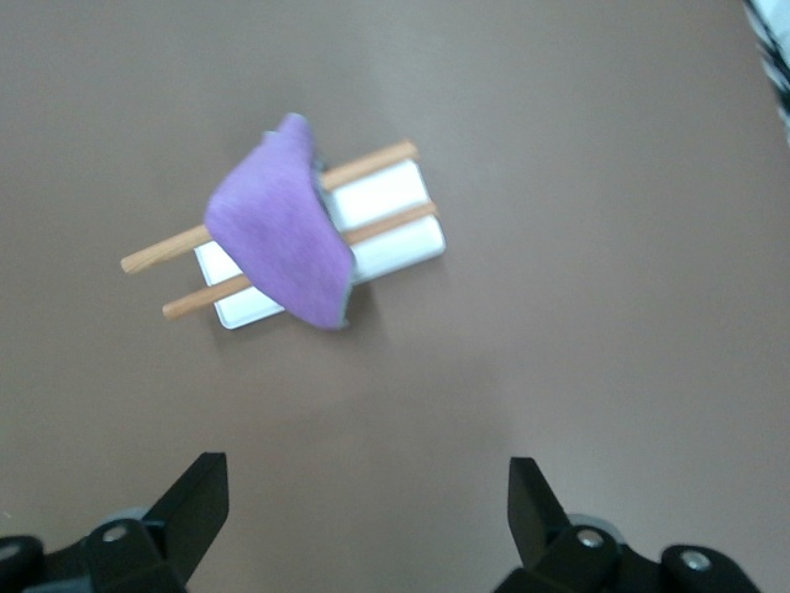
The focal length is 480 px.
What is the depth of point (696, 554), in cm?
9.8
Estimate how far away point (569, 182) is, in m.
0.461
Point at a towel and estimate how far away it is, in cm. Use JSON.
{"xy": [267, 219], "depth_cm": 34.5}
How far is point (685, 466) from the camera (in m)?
0.459
